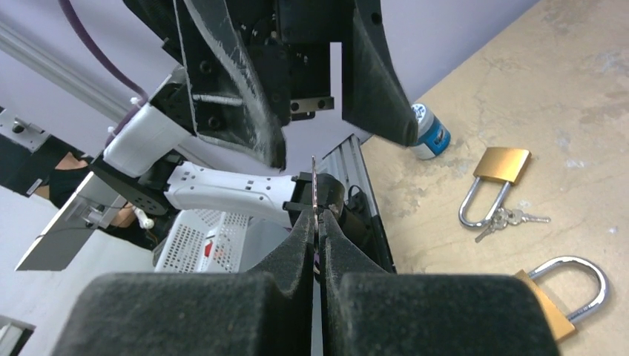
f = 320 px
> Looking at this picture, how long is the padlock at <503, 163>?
114 millimeters
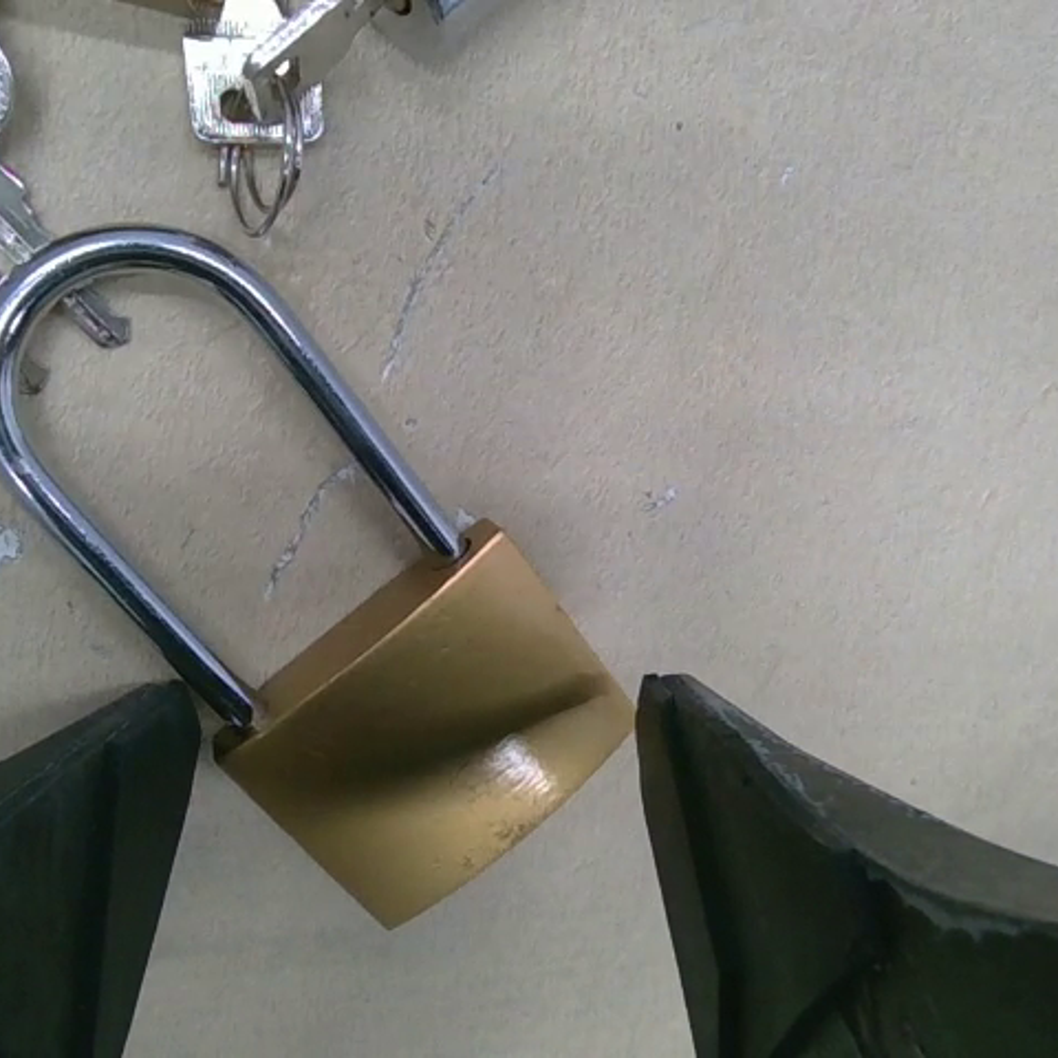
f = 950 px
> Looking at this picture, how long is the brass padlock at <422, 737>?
115 millimeters
